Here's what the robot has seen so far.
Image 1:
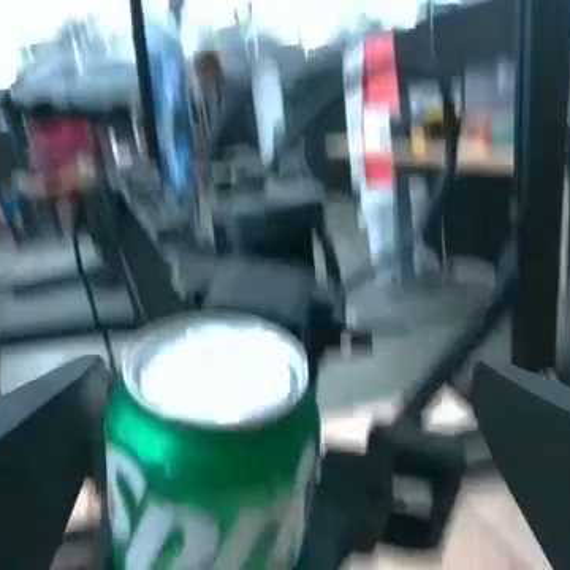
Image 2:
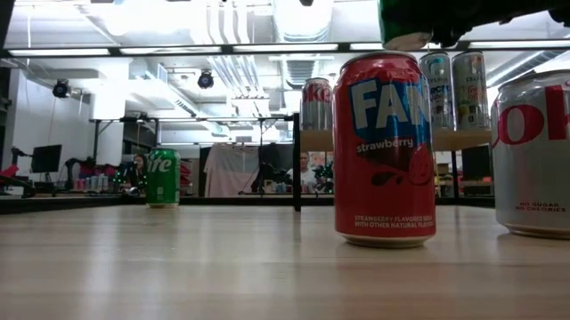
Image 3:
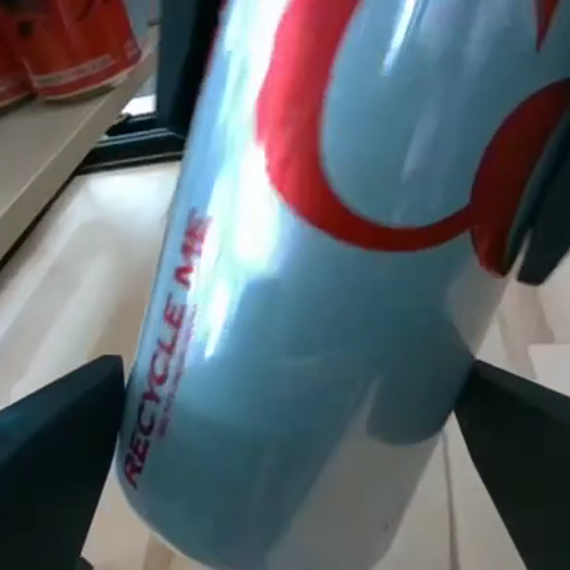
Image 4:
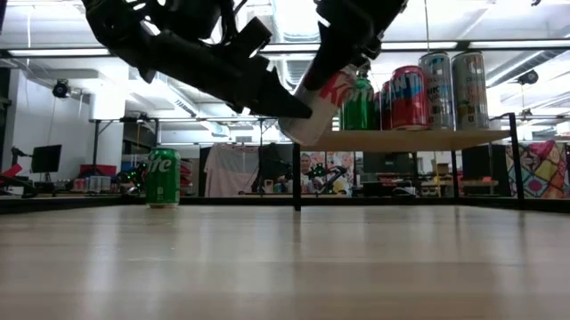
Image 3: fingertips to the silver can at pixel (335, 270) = 1.7 in
